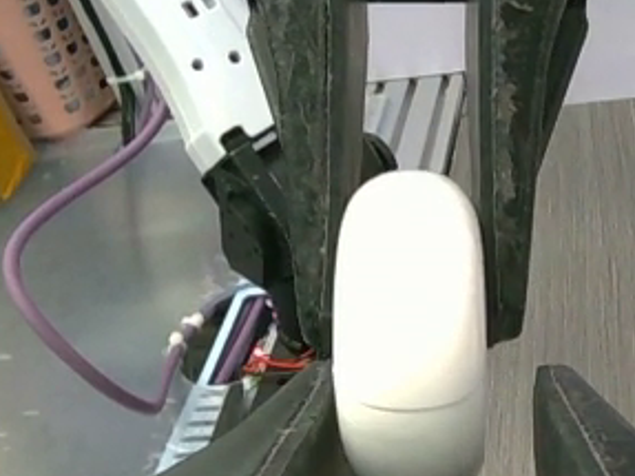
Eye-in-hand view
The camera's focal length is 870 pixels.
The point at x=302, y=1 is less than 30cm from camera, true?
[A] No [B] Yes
[B]

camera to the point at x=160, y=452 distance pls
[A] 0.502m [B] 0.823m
[A]

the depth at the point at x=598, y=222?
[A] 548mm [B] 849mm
[A]

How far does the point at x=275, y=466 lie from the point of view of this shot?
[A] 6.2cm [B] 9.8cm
[B]

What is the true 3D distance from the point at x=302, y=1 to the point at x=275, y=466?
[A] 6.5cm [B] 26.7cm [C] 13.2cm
[A]

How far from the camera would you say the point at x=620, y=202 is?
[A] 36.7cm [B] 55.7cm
[B]

